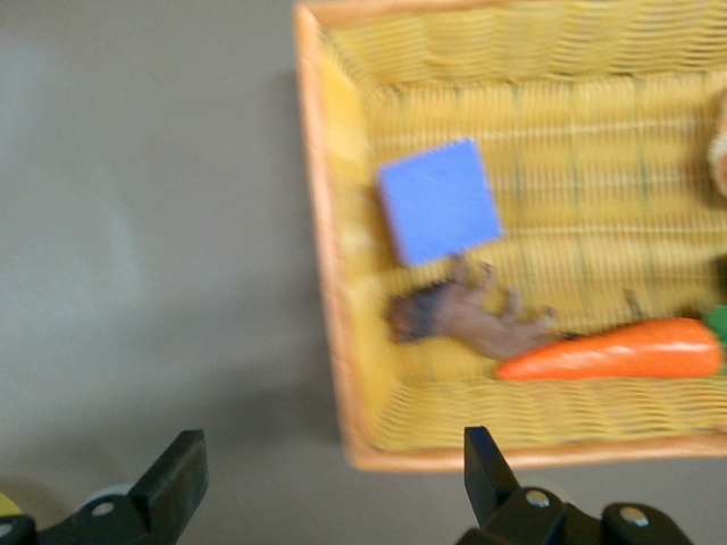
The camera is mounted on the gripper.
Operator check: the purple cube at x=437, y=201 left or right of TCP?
right
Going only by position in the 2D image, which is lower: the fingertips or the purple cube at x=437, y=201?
the fingertips
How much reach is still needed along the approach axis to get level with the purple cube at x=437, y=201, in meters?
0.105
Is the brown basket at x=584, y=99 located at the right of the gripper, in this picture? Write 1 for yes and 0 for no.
1
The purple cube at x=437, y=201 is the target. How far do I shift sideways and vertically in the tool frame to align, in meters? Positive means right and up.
0.054, 0.091
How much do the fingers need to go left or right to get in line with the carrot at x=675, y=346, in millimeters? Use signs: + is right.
218
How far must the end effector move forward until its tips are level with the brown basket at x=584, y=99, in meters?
0.169
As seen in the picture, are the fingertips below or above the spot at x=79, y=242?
below
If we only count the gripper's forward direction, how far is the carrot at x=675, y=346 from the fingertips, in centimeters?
12.5
